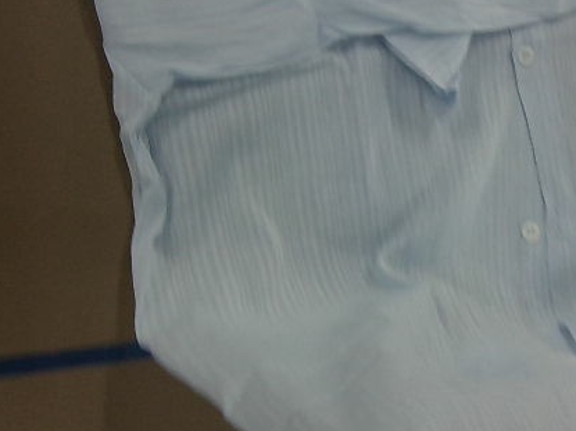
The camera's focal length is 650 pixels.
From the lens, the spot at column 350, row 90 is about 0.341 metres away.
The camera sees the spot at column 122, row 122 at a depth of 0.335 metres.
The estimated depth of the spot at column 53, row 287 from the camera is 0.342 metres.
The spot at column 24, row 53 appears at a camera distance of 0.333 metres.
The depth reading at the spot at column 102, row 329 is 0.344 metres.
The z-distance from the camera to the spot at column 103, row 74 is 0.336 metres.
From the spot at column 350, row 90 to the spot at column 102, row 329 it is 0.178 metres.
